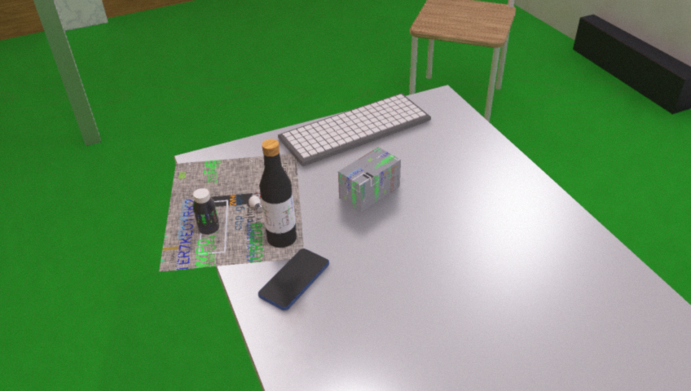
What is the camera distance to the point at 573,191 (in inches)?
107.63

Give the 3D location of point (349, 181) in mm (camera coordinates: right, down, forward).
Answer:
(8, -29, 1299)

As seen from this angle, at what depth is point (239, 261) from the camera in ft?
4.015

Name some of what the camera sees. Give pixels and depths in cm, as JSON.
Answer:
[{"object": "keyboard", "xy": [352, 129], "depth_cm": 152.8}]

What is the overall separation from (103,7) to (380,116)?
3.149 m

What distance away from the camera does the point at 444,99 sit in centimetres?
165.0

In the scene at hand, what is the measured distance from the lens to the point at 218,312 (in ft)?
7.470

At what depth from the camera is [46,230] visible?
2.630m

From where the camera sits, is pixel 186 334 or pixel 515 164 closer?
pixel 515 164

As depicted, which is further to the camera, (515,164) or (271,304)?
(515,164)

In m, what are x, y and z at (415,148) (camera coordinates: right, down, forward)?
(0.164, -0.110, 1.490)

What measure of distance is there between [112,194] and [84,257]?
0.383 meters

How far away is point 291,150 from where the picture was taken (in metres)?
1.477

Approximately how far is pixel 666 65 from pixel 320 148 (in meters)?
2.399

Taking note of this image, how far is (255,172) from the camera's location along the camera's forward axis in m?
1.436

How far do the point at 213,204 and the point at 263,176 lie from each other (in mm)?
156

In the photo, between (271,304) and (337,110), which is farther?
(337,110)

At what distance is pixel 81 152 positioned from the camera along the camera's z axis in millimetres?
3040
